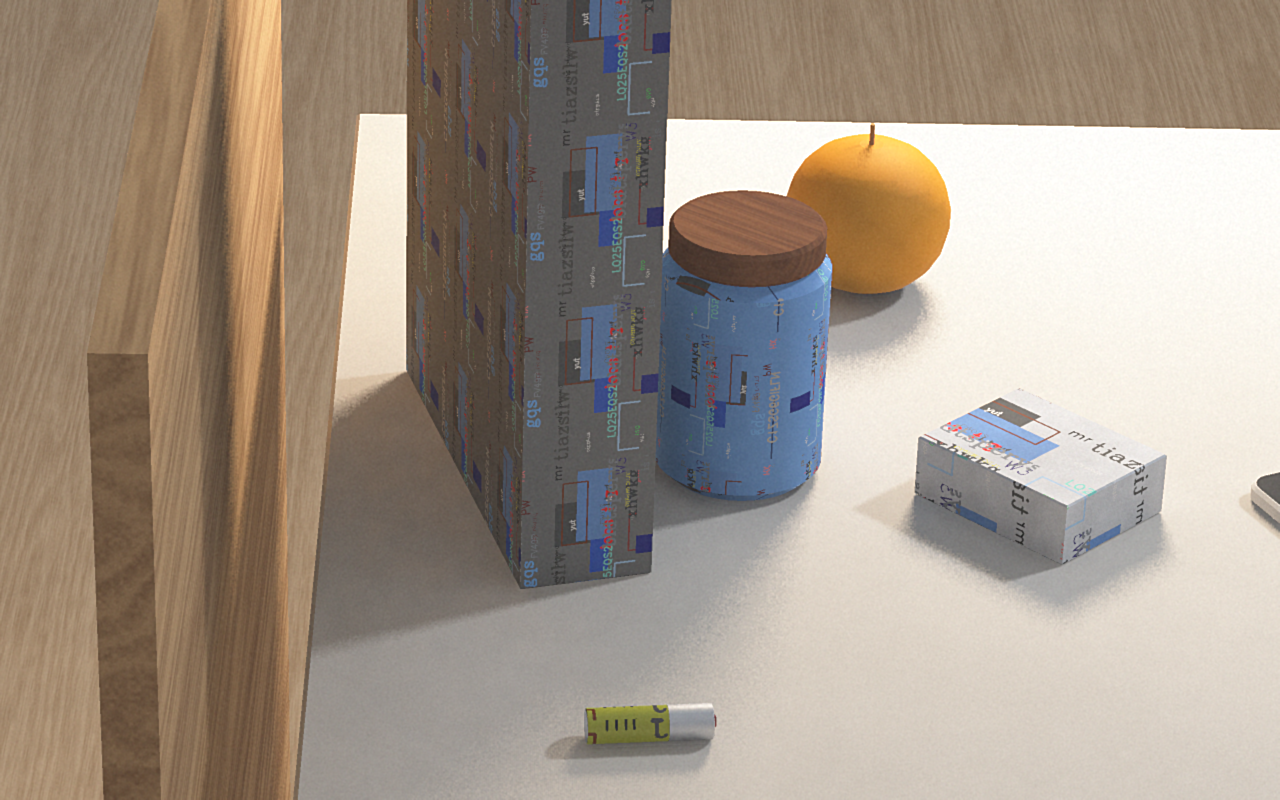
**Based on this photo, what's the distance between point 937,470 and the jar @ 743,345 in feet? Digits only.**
0.3

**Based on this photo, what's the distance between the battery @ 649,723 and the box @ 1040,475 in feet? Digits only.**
0.8

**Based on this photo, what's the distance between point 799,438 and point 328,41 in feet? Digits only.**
8.5

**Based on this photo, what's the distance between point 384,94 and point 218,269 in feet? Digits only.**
8.3

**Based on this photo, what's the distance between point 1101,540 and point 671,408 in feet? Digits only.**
0.6

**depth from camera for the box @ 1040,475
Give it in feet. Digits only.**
5.8

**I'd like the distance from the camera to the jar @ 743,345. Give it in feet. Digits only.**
5.8

